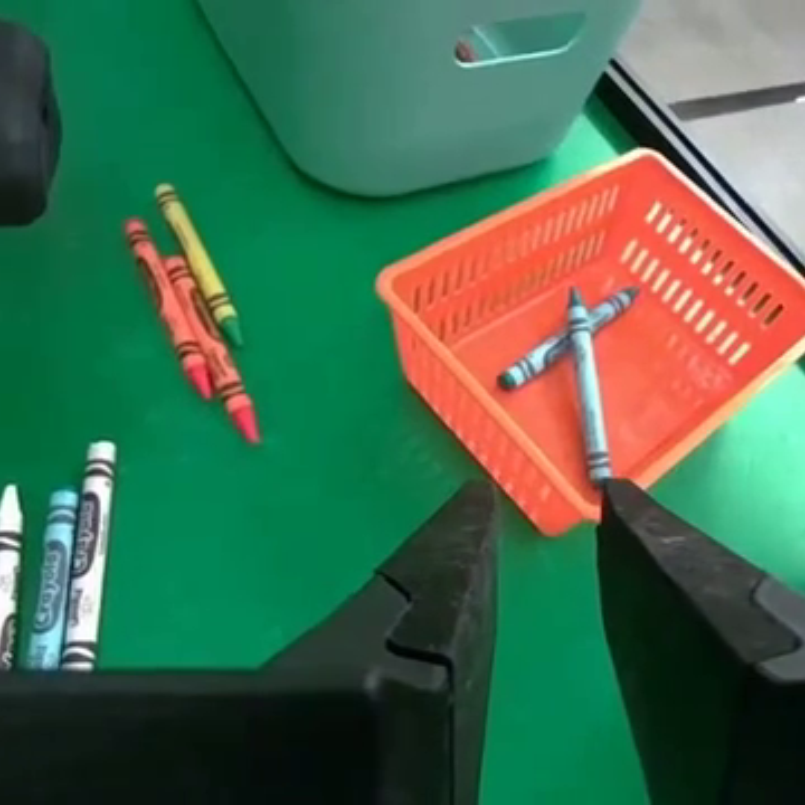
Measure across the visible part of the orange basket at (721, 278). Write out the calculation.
Actual size ≈ 11.4 cm
Edge pixels: (505, 210), (703, 440)
Size in the image = √((703 - 505)² + (440 - 210)²) = 303 px
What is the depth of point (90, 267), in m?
0.293
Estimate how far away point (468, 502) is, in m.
0.096
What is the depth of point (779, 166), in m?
1.923
